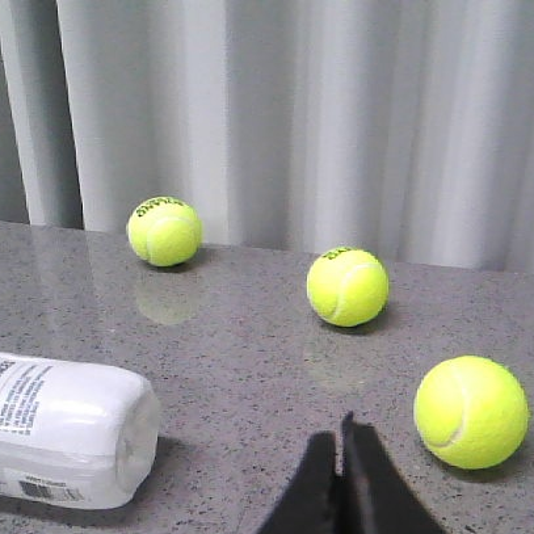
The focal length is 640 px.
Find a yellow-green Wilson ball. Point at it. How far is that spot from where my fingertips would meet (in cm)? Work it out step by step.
Where the fingertips would meet: at (348, 477), depth ≈ 11.7 cm
Yellow-green Wilson ball: at (471, 406), depth ≈ 36.5 cm
Forward = object depth − fingertip depth = 36.5 − 11.7 = 24.8 cm
Right of the fingertips ≈ 7.6 cm
Down from the fingertips ≈ 2.8 cm
Total distance = √(forward² + right² + down²) = √(24.8² + 7.6² + 2.8²) = 26.1 cm
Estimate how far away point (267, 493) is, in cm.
36.6
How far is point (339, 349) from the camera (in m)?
0.51
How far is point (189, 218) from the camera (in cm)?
61.9
